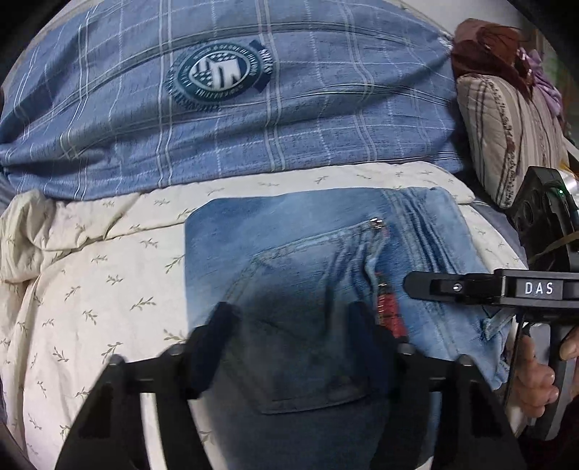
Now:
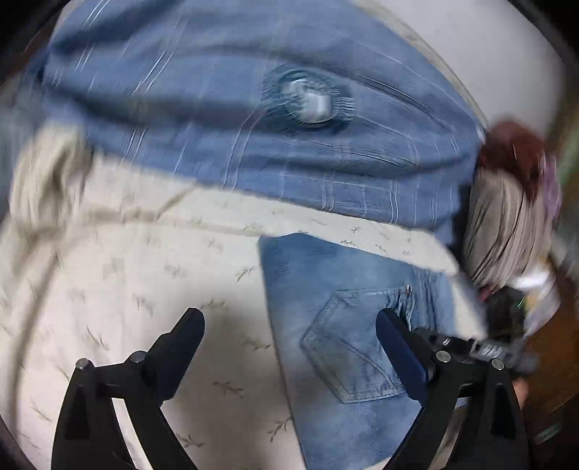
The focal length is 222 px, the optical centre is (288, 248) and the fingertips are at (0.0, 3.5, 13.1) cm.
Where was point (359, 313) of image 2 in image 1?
[289, 275]
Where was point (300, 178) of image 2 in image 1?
[238, 147]
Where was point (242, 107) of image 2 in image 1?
[151, 107]
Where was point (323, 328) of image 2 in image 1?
[233, 307]
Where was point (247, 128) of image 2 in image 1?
[167, 123]
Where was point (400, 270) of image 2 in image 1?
[359, 199]
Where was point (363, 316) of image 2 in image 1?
[295, 279]
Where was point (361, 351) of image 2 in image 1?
[293, 332]
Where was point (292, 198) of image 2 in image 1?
[233, 170]
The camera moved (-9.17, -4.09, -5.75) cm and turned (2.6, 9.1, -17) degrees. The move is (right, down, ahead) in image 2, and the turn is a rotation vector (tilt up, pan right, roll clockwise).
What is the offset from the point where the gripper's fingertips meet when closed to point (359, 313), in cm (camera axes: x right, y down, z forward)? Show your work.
Match in image 1: (289, 275)
Lens distortion: small
With the camera's turn undone = (289, 275) rotated by (-2.6, -9.1, 17) degrees = (244, 279)
Shift in x = 244 - 359 = -115 px
Pixels from centre = 244 - 288 = -44 px
Depth = (focal length * move right - pixels from centre * move ahead) / shift = (222 * (-9.17) - (-44) * (-5.75)) / (-115) = (-2035.74 - 253) / (-115) = -2288.74 / (-115) = 19.9 cm
Right of the camera ~ 6.8 cm
Down from the camera ~ 6.2 cm
From the fingertips = (right, down, depth) - fingertips = (6.8, 6.2, 19.9) - (0.0, 3.5, 13.1) = (6.8, 2.7, 6.8) cm
Would the fingertips close on that exact spot? no
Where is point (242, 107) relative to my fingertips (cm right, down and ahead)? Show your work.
Match in image 1: (151, 107)
Lens distortion: too large to triangulate
Depth by eye ~ 24.9 cm
Right of the camera ~ -6.1 cm
Down from the camera ~ -18.7 cm
From the fingertips = (right, down, depth) - fingertips = (-6.1, -18.7, 24.9) - (0.0, 3.5, 13.1) = (-6.1, -22.2, 11.8) cm
Would the fingertips close on that exact spot? no
